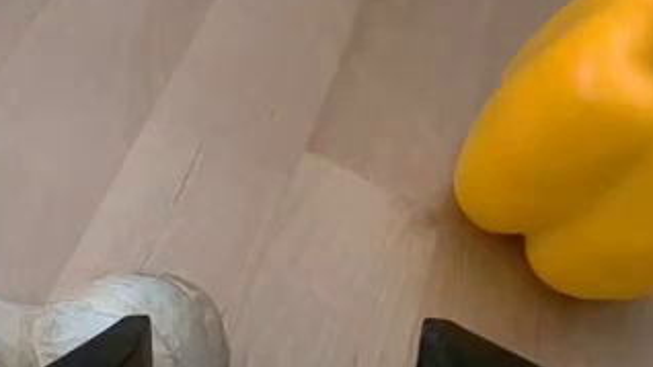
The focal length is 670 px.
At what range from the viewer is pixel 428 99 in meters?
0.24

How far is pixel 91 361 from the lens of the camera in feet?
0.27

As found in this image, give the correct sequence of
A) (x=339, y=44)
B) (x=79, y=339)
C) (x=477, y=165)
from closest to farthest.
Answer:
(x=79, y=339), (x=477, y=165), (x=339, y=44)

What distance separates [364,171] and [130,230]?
0.250 feet

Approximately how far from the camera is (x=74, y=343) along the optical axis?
0.12 m

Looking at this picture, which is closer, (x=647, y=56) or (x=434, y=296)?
(x=647, y=56)

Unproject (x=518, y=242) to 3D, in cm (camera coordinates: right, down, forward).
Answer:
(5.8, 1.9, 21.9)

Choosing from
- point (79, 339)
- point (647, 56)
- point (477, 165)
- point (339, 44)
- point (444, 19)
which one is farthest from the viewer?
point (444, 19)

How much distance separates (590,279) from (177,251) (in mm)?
110

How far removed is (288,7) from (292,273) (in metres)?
0.10

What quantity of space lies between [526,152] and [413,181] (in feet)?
0.16

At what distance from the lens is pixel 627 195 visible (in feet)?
0.55

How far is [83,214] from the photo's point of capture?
0.17 metres

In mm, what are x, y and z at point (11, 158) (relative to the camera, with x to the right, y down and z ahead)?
(-86, -7, 172)

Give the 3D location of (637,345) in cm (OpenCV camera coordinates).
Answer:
(9.3, 5.0, 21.6)

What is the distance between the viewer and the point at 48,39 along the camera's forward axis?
0.20 meters

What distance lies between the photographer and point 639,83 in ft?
0.52

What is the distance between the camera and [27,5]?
199 millimetres

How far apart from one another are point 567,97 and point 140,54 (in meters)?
0.12

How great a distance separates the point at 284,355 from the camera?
0.17 m

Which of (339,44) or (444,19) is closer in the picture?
(339,44)

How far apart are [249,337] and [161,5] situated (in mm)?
115
